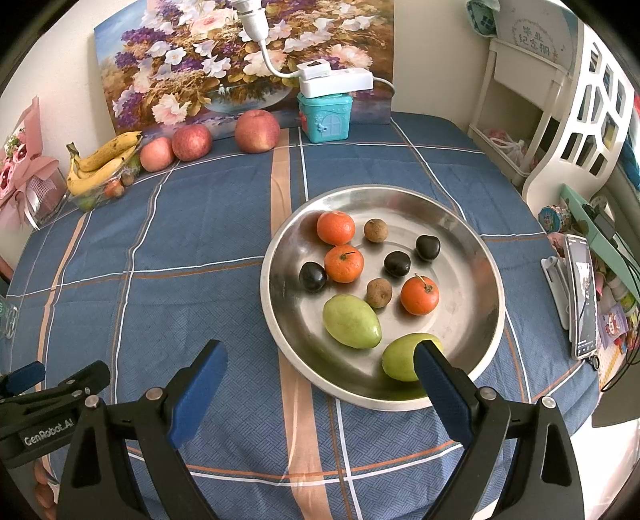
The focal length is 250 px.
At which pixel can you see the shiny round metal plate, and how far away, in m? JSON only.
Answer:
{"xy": [476, 340], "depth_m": 0.182}

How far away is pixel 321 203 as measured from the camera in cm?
24.9

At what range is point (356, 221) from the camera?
266 millimetres

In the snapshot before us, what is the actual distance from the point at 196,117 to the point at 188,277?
1.095 feet

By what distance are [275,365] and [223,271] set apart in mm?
112

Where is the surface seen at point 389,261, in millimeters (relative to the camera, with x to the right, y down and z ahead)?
(67, -13, 227)

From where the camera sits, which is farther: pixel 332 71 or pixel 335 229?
pixel 332 71

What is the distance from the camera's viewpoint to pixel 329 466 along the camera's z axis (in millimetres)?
146

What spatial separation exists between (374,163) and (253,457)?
0.380 metres

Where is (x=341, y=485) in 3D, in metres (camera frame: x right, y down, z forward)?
(0.018, 0.161, 0.136)

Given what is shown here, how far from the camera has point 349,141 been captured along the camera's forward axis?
1.203ft

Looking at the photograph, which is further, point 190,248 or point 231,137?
point 231,137

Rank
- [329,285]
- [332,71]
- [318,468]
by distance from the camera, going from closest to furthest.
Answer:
[318,468] < [329,285] < [332,71]

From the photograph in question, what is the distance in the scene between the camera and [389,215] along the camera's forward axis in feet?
0.874

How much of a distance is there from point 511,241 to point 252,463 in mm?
385

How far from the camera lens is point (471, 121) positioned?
1.460 feet

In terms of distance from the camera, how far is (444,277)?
0.761ft

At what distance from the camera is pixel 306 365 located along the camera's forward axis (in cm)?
16.4
